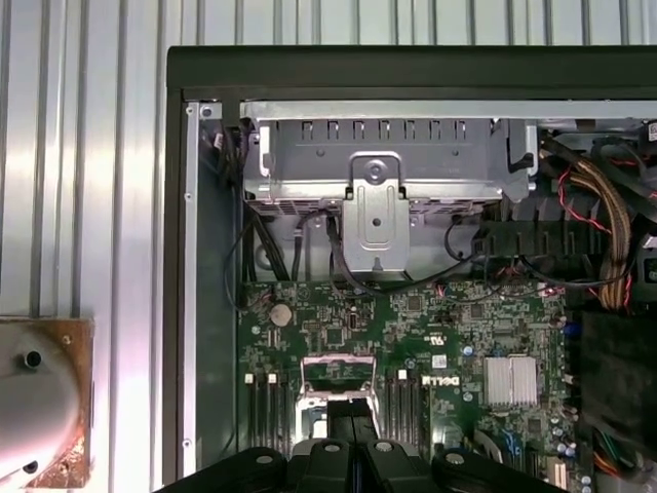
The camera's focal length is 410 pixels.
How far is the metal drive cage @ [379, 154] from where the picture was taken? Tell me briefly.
The metal drive cage @ [379, 154] has a depth from the camera of 301 mm.
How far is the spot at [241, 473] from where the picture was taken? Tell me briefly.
The spot at [241, 473] has a depth from the camera of 93 mm.
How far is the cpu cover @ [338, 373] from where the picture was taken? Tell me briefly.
The cpu cover @ [338, 373] has a depth from the camera of 373 mm.
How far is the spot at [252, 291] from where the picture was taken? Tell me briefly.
The spot at [252, 291] has a depth from the camera of 377 mm.
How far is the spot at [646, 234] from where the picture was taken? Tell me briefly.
The spot at [646, 234] has a depth from the camera of 294 mm.
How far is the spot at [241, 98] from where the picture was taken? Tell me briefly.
The spot at [241, 98] has a depth from the camera of 232 mm.
